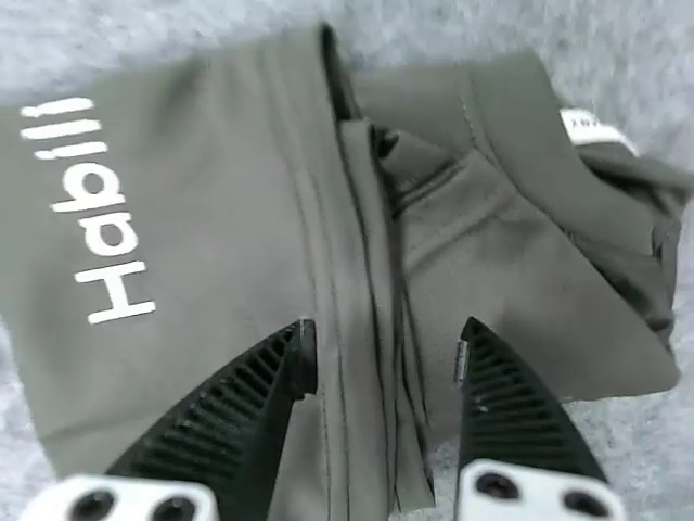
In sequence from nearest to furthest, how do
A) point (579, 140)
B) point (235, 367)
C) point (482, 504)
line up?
point (482, 504) < point (235, 367) < point (579, 140)

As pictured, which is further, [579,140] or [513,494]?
[579,140]

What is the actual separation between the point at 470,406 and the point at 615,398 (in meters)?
0.128

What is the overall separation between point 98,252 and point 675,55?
0.630 ft

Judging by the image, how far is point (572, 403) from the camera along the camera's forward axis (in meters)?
0.191

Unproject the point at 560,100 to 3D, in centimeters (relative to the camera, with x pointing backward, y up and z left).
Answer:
(-16.0, 5.0, -7.3)

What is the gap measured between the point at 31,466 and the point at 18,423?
0.064 feet

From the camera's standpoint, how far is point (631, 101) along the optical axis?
16.1 cm

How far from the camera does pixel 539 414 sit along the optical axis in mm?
91

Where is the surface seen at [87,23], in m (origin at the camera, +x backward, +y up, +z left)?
(-0.159, 0.074, 0.079)

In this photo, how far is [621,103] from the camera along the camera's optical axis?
16.1 centimetres

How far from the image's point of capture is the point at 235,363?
4.31 inches

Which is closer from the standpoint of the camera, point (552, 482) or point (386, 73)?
point (552, 482)

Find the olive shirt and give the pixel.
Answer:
[358, 272]

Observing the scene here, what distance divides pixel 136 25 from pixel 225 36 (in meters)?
0.028

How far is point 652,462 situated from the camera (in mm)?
197

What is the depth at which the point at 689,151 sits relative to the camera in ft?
0.541

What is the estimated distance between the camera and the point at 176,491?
73 millimetres
